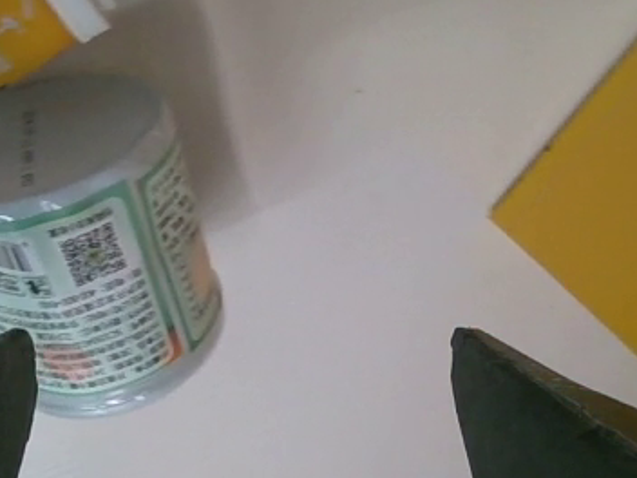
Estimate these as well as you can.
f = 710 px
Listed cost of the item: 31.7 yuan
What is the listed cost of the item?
31.7 yuan
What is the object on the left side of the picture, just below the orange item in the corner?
It is a cylindrical container, like a jar or can, with a white and green printed label.
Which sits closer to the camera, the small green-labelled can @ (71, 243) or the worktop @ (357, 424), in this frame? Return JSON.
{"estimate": "small green-labelled can"}
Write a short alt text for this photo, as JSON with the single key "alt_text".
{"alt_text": "A labelled cylindrical container and a flat yellow item on a pale surface, with dark gripper fingers at the lower edges."}
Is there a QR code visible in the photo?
Yes, a QR code is visible in the photo.
